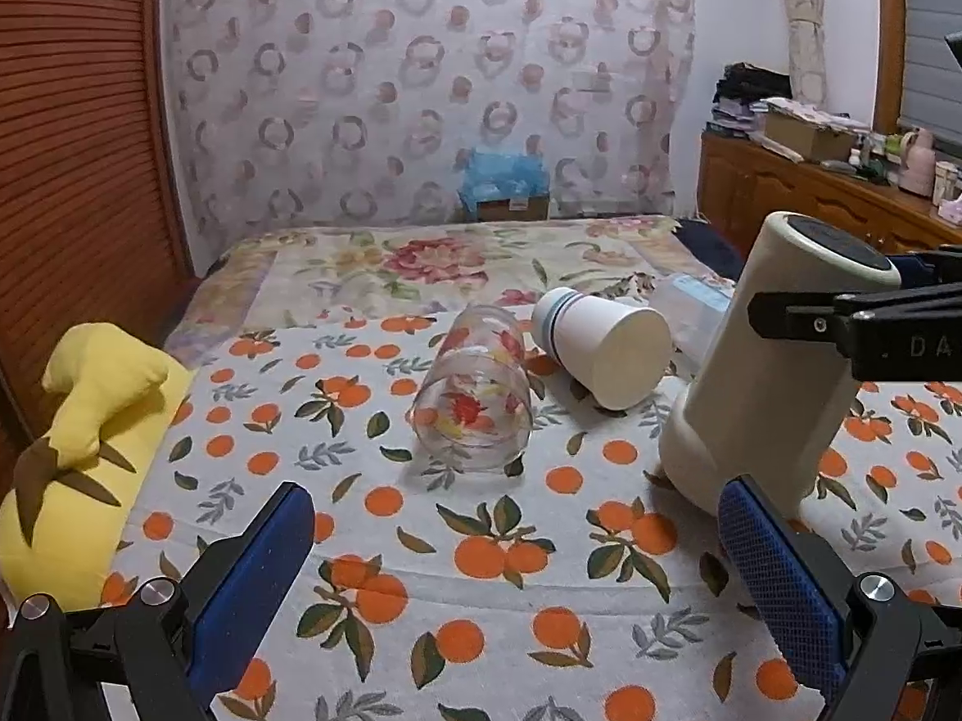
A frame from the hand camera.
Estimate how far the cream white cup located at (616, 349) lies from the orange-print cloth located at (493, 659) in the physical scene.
0.192 meters
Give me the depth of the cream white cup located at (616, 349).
0.305 meters
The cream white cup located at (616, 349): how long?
0.098 meters
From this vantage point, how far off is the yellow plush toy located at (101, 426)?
0.404 meters
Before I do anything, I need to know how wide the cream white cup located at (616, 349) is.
0.059 meters
